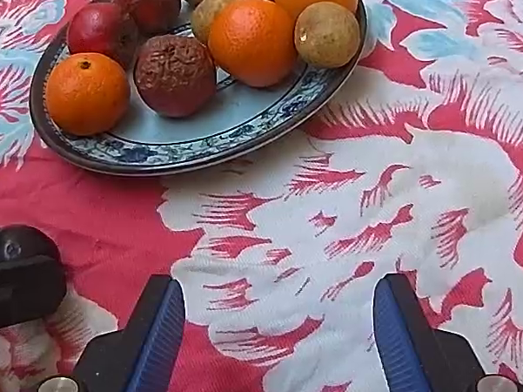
How much jaw opening does the brown round fruit located at (325,30) require? -> 2.3 cm.
How much is the distance from the patterned plate located at (147,144) to the brown round fruit located at (325,30)? -> 7.9 cm.
Need depth of the brown round fruit located at (325,30) from the camera. -> 17.9 cm.
